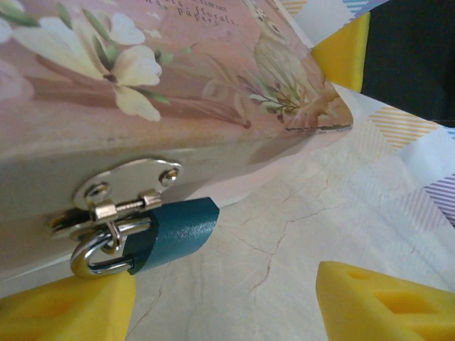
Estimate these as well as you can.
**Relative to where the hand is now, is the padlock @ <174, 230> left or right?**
Left

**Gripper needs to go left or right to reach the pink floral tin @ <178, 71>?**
Left

